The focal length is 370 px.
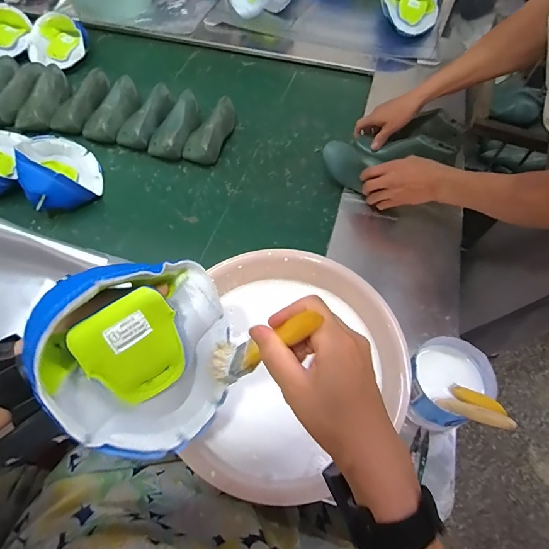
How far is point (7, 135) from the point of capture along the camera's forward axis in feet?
2.775

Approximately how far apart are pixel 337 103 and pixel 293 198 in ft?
1.251

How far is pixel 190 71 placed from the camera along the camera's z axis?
106.5 cm

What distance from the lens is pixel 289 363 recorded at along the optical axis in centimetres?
27.3

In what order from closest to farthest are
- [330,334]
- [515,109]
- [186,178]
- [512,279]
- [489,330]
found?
[330,334], [512,279], [489,330], [186,178], [515,109]

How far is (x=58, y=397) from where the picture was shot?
10.99 inches

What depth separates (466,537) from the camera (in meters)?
1.064

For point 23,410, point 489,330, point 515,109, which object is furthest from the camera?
point 515,109

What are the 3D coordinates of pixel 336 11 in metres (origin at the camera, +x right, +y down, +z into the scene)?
(0.204, -0.865, 1.215)

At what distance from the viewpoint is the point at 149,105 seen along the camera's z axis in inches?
34.42

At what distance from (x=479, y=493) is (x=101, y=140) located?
4.750 feet

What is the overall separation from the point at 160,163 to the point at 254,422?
63.9 centimetres

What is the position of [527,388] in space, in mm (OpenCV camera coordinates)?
(901, 405, 1315)

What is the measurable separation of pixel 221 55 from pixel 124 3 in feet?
1.145

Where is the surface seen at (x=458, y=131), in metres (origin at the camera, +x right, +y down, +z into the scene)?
(0.393, -0.305, 0.791)

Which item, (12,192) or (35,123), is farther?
(35,123)

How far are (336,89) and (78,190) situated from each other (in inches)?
28.86

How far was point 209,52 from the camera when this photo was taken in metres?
1.121

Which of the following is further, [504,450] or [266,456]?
[504,450]

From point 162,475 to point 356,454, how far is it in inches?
16.67

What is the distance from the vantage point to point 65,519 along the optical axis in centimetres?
45.0

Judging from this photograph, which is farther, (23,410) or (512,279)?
(512,279)

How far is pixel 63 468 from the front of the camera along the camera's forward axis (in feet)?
1.722
